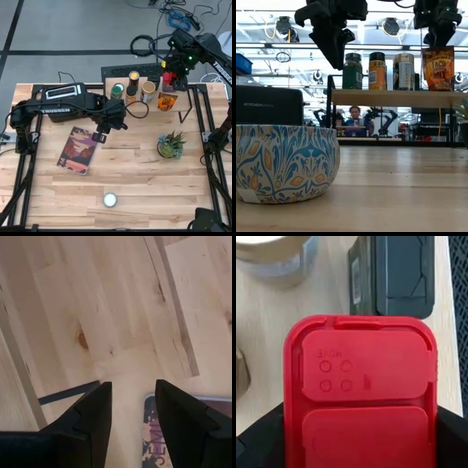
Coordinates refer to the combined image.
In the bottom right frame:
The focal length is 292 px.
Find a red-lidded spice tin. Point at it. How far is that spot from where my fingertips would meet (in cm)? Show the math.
Where the fingertips would meet: at (360, 415), depth ≈ 10.9 cm
Red-lidded spice tin: at (361, 417), depth ≈ 8.4 cm
Forward = object depth − fingertip depth = 8.4 − 10.9 = -2.5 cm
Right of the fingertips ≈ -0.2 cm
Down from the fingertips ≈ -0.4 cm
Straight-line distance = √(forward² + right² + down²) = √((-2.5)² + (-0.2)² + (-0.4)²) = 2.5 cm
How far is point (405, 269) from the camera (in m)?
0.14
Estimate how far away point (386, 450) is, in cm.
8.4
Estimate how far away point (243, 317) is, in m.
0.22
